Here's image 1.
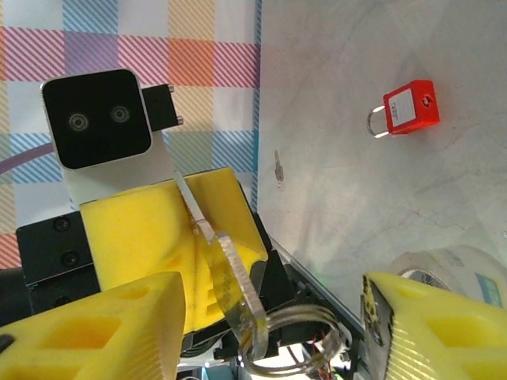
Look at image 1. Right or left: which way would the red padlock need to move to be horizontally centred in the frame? Left
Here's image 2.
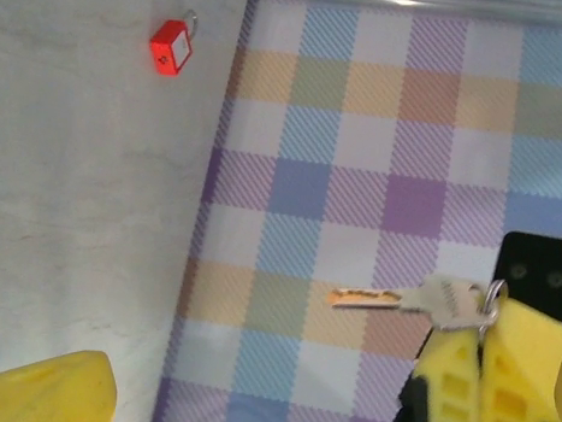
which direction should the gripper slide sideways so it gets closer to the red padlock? Left
